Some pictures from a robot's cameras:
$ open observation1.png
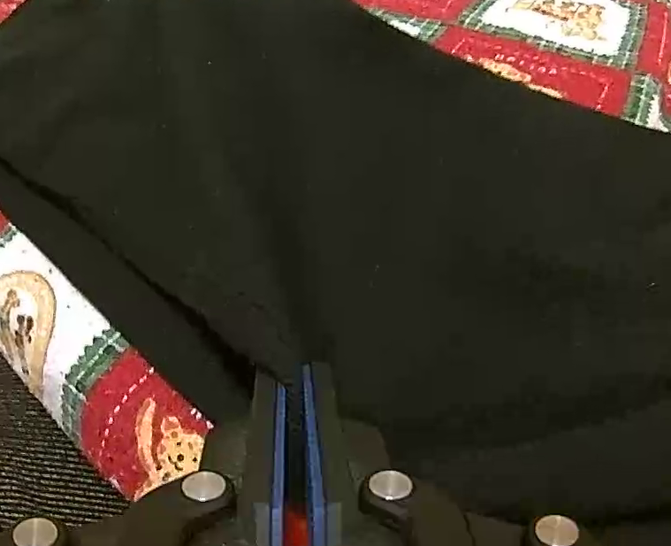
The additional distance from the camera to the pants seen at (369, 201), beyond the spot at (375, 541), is 8 cm.
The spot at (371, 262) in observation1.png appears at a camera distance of 14 cm.
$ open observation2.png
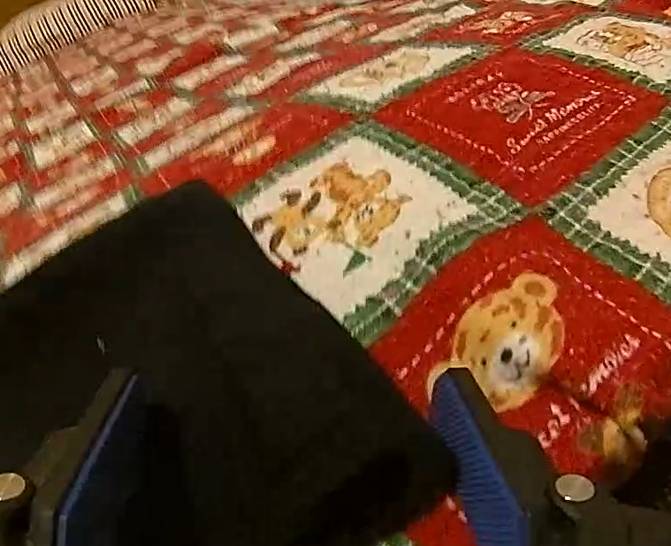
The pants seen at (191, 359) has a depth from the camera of 14 cm.
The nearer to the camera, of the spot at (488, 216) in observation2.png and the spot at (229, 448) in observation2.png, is the spot at (229, 448) in observation2.png.
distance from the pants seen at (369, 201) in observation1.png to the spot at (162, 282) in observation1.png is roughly 6 cm
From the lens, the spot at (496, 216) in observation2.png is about 16 cm away.
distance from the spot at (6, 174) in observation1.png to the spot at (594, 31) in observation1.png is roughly 29 cm
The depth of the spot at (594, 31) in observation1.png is 24 cm.
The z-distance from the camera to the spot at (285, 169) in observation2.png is 22 cm.
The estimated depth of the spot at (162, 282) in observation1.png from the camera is 15 cm.
